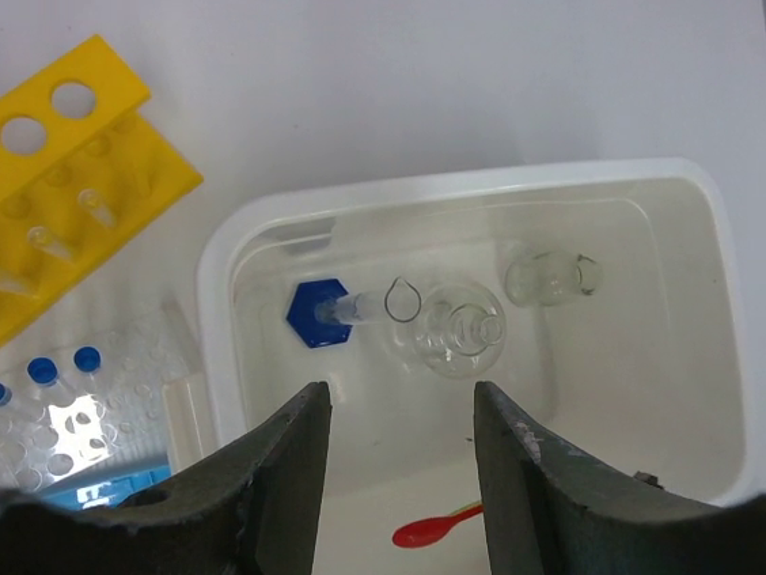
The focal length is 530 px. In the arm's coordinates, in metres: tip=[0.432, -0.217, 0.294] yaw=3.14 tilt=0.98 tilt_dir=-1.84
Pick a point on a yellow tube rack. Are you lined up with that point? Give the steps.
Yellow tube rack: at (50, 167)
Going straight down, the gripper lands at: (270, 366)
Offset right in the picture ≈ -0.127 m
Offset up in the picture ≈ 0.110 m
Picture right, in the arm's axes = (cos(yaw), sin(yaw)) = (cos(3.14), sin(3.14)) = (-1.000, 0.002)
Picture up, in the arm's axes = (-sin(yaw), cos(yaw)) = (-0.002, -1.000)
Move = offset right × picture right + offset up × picture up = -0.127 × (-1.000, 0.002) + 0.110 × (-0.002, -1.000) = (0.127, -0.110) m
Target = tip + move = (0.432, -0.217) + (0.127, -0.110) = (0.559, -0.327) m
Length of the move = √(0.127² + (-0.110)²) = 0.168 m
Lined up (within 0.02 m)? 0.168 ≥ 0.02, so no
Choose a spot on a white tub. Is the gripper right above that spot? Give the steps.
White tub: at (630, 371)
Going straight down, the gripper lands at: (270, 366)
Offset right in the picture ≈ 0.271 m
Offset up in the picture ≈ -0.008 m
Picture right, in the arm's axes = (cos(yaw), sin(yaw)) = (cos(3.14), sin(3.14)) = (-1.000, 0.002)
Picture up, in the arm's axes = (-sin(yaw), cos(yaw)) = (-0.002, -1.000)
Move = offset right × picture right + offset up × picture up = 0.271 × (-1.000, 0.002) + (-0.008) × (-0.002, -1.000) = (-0.271, 0.009) m
Target = tip + move = (0.432, -0.217) + (-0.271, 0.009) = (0.161, -0.208) m
Length of the move = √((-0.271)² + 0.009²) = 0.271 m
Lined up (within 0.02 m)? 0.271 ≥ 0.02, so no
